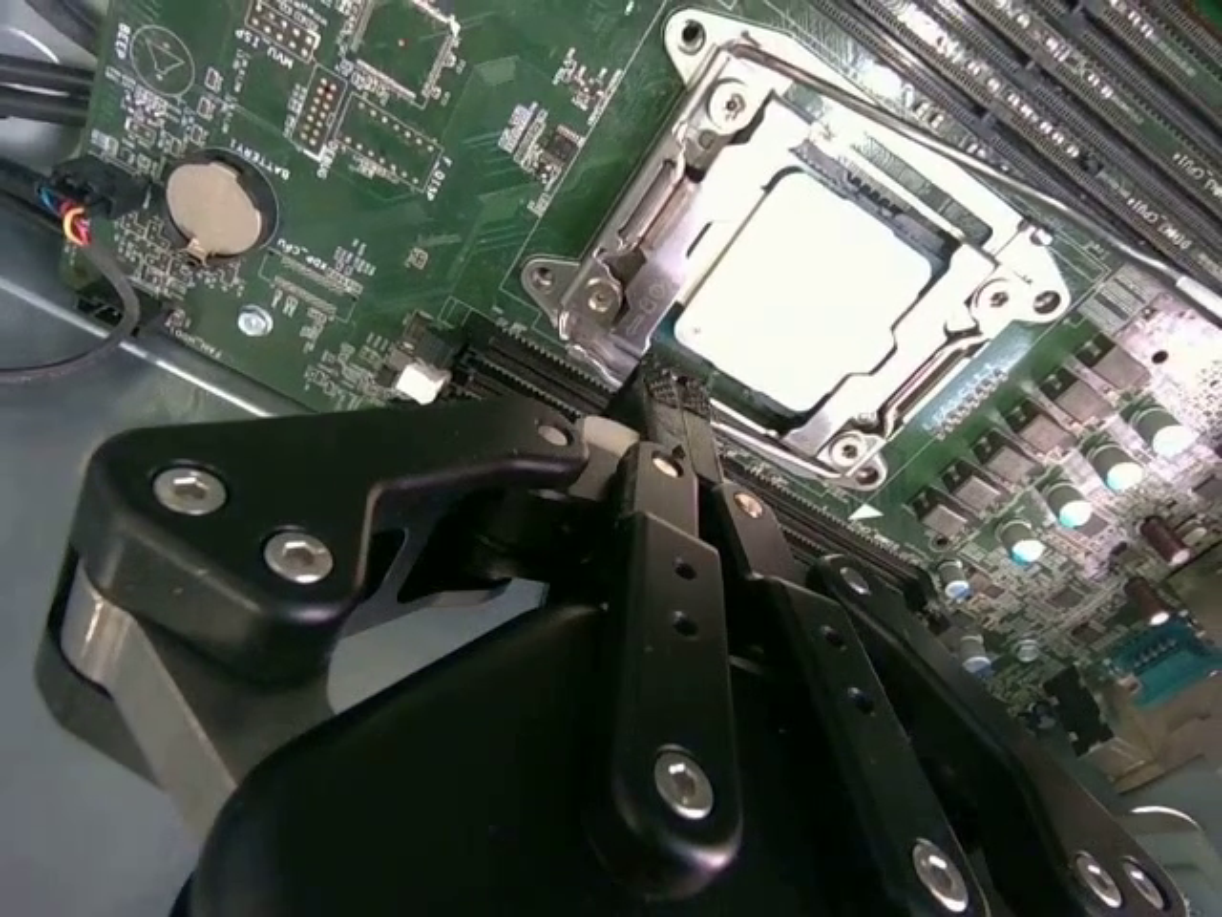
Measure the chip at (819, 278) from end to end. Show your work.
True size ≈ 4.3 cm
Opposite edges: (748, 386), (865, 211)
Size in the image = sqrt((865 - 748)^2 + (386 - 211)^2) = 211 px
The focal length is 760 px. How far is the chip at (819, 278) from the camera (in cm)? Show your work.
Depth = focal length * true size / size in the image = 760 * 4.3 / 211 = 15.5 cm
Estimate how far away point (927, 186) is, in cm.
14.9
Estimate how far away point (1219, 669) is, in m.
0.203
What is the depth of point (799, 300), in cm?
15.8
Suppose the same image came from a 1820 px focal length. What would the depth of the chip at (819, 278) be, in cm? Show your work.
Depth = focal length * true size / size in the image = 1820 * 4.3 / 211 = 37.1 cm
